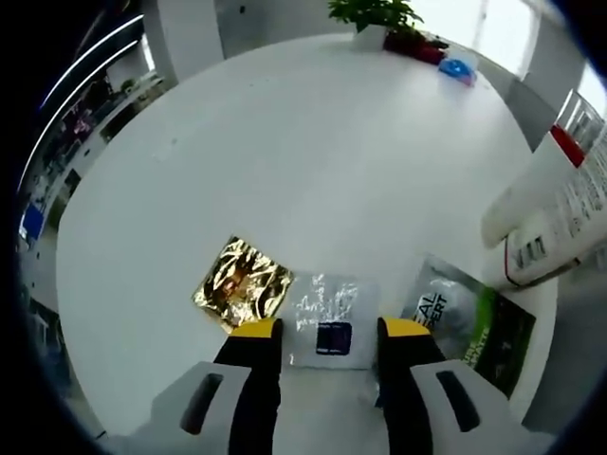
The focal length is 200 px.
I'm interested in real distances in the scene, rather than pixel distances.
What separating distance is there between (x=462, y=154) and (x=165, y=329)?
379 millimetres

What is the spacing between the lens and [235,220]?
0.162 m

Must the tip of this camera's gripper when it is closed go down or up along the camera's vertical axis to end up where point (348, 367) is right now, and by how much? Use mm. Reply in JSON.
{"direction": "down", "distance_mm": 35}

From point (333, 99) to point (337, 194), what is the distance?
199 millimetres

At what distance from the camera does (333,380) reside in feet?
0.345

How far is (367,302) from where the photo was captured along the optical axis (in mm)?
126

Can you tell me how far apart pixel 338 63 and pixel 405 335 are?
593 mm

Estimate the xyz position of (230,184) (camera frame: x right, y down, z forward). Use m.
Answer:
(-0.092, -0.050, 0.182)

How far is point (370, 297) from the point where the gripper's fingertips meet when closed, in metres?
0.036

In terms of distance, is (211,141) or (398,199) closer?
(398,199)

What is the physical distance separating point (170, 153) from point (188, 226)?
0.553 feet

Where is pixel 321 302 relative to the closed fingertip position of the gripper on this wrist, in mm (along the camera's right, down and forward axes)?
(2, -6, 2)

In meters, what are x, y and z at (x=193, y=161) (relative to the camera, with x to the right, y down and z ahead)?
(-0.165, -0.093, 0.205)

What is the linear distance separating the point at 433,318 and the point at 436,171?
0.152 m

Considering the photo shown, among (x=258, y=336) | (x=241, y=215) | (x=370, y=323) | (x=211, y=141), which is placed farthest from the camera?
(x=211, y=141)

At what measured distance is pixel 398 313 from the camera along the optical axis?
0.407 ft

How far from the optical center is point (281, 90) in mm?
289

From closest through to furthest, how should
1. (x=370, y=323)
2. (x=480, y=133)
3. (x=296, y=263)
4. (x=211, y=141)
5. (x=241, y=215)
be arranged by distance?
(x=370, y=323) < (x=296, y=263) < (x=241, y=215) < (x=211, y=141) < (x=480, y=133)

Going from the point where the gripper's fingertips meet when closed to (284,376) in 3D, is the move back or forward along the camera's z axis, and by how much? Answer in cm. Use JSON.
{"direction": "back", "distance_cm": 1.8}

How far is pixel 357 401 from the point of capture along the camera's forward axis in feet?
0.318

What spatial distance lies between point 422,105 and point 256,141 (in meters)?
0.284

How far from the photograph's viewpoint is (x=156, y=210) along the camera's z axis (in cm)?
17.2

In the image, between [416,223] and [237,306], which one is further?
[416,223]

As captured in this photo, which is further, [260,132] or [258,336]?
[260,132]

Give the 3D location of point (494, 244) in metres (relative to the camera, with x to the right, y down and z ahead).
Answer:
(0.168, 0.010, 0.143)

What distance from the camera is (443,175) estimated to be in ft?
0.604

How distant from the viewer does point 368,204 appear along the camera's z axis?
0.544ft
